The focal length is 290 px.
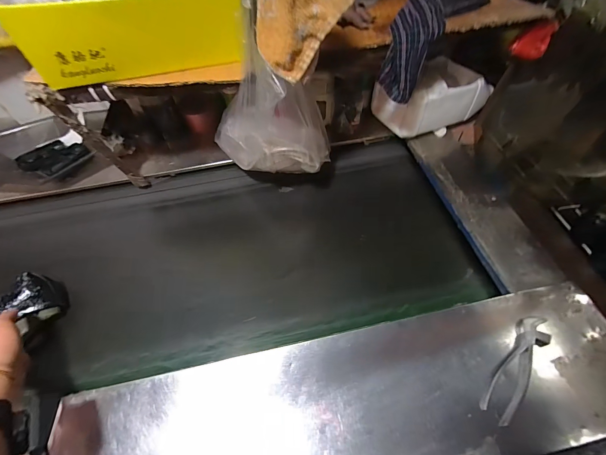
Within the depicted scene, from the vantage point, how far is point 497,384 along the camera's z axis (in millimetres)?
464

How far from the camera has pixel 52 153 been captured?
0.758m

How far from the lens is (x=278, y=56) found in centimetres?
42.9

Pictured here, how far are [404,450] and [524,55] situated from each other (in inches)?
30.57

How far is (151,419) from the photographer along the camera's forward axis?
436 millimetres

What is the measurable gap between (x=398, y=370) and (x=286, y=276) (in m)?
0.283

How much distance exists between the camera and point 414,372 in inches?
18.73

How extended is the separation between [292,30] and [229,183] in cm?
42.9

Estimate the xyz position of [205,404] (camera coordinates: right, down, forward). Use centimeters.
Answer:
(-15.3, 27.8, 45.5)

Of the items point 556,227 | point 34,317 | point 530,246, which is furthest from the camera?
point 556,227

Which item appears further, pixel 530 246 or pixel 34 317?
pixel 530 246

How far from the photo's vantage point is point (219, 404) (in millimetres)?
457

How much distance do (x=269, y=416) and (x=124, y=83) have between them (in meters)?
0.600

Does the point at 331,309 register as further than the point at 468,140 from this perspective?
No

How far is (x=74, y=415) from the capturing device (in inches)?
17.05

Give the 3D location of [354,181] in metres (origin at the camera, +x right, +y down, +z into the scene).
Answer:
(0.144, -0.129, 0.817)

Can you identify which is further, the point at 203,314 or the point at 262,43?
the point at 203,314

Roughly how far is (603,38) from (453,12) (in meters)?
0.258

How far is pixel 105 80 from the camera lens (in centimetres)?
49.9

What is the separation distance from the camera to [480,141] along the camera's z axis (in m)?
0.831

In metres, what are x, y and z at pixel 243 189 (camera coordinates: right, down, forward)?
(-0.154, -0.098, 0.749)

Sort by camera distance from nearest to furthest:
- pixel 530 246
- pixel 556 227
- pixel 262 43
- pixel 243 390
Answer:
pixel 262 43
pixel 243 390
pixel 530 246
pixel 556 227

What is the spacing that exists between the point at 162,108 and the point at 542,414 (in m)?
0.997
